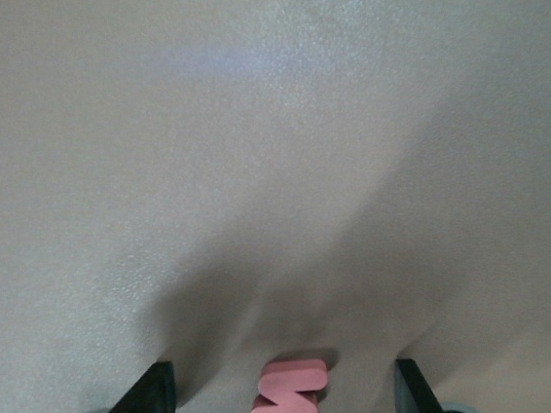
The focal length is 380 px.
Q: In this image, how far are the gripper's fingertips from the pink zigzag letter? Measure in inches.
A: 1 inch away.
